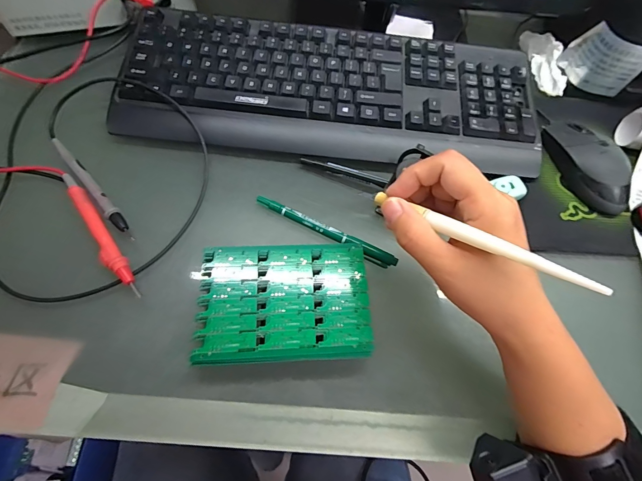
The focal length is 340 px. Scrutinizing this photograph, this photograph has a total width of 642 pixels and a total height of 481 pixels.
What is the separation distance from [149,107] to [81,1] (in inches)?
6.50

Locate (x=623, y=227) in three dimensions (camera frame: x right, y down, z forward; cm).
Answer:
(30.6, -1.3, 34.5)

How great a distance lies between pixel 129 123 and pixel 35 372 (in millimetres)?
230

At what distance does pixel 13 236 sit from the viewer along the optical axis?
0.303 m

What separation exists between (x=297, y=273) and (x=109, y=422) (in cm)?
17.0

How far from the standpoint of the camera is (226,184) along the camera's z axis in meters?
0.327

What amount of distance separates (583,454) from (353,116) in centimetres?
31.2

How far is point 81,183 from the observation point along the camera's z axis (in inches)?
11.98

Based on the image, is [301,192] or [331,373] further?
[301,192]

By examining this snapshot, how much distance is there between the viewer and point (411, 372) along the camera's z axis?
27.8 centimetres

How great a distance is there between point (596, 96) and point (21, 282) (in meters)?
0.647

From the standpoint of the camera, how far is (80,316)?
0.271 metres

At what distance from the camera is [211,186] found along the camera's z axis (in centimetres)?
32.4

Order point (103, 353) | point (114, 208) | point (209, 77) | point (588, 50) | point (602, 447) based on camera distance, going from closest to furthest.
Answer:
point (602, 447) → point (103, 353) → point (114, 208) → point (209, 77) → point (588, 50)

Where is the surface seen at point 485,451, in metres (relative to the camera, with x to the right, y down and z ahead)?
(0.102, 0.132, 0.213)

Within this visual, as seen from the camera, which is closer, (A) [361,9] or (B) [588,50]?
(B) [588,50]

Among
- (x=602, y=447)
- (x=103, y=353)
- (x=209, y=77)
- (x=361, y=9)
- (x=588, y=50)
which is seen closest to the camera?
(x=602, y=447)

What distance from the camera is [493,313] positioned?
0.662ft

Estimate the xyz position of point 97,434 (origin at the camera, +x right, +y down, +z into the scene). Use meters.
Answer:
(-0.156, 0.136, 0.239)

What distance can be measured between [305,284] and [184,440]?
0.454 ft

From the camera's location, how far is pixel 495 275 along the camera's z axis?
0.642 feet

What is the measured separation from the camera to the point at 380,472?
41.8cm

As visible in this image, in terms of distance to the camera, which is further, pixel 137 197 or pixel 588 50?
pixel 588 50
